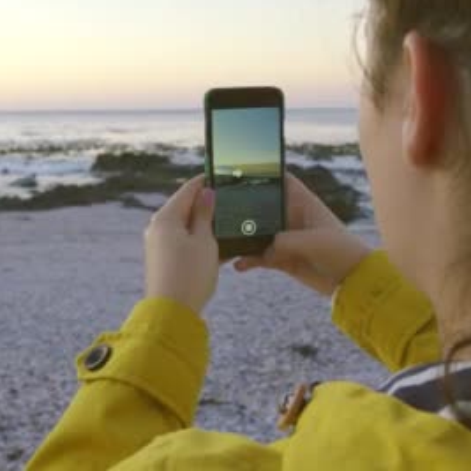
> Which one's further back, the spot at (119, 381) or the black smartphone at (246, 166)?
the black smartphone at (246, 166)
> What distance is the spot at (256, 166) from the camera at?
38.5 inches
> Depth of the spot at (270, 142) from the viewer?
39.5 inches
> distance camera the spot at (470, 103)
23.1 inches
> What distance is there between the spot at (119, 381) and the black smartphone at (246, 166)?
12.7 inches
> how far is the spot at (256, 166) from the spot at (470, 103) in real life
15.8 inches
